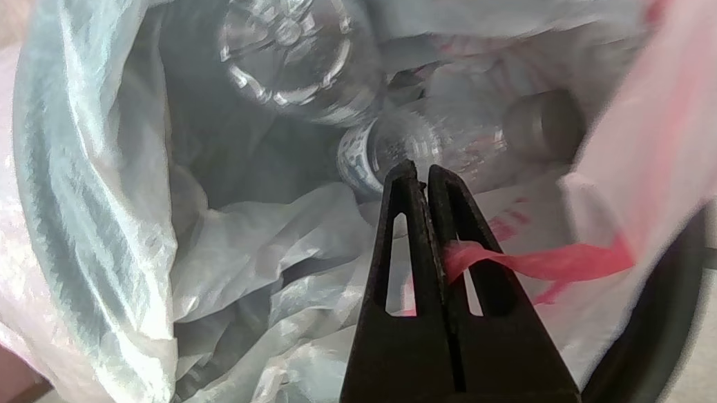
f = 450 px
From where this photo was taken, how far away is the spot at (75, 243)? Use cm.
17.5 cm
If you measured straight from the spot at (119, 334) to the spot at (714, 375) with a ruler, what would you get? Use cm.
47.3 cm
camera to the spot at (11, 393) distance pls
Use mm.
631 mm
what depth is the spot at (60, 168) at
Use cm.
16.9 cm
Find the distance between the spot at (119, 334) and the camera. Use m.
0.182 m
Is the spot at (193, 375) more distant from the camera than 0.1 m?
yes
